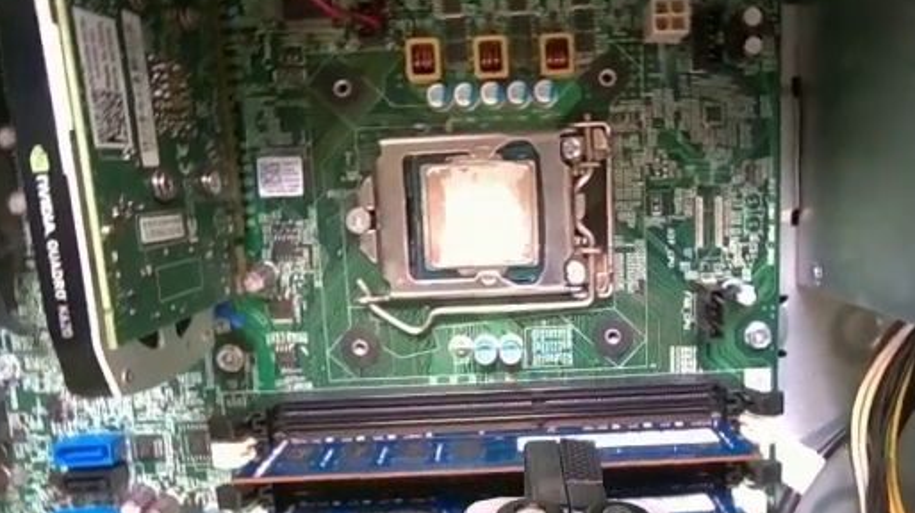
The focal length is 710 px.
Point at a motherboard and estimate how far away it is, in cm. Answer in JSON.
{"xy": [646, 132], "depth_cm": 20.2}
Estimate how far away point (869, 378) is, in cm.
20.5
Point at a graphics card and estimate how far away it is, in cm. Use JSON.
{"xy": [84, 148], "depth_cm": 13.1}
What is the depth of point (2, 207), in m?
0.197
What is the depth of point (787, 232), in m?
0.215
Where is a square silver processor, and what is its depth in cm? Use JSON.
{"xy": [482, 218], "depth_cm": 20.0}
